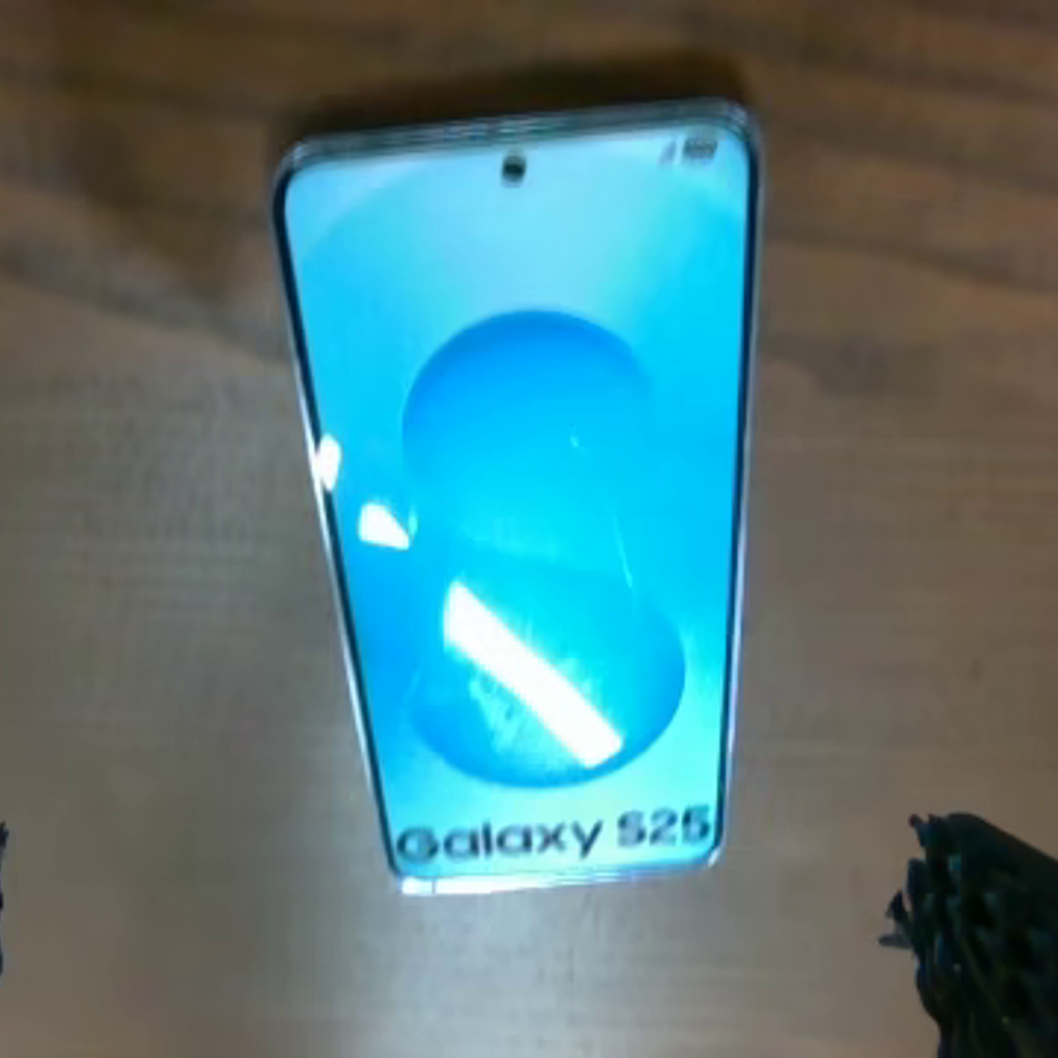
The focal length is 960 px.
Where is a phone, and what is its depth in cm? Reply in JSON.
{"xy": [518, 251], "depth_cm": 13.8}
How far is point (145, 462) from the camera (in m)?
0.16
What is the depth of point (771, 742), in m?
0.19
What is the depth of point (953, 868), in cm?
8.8
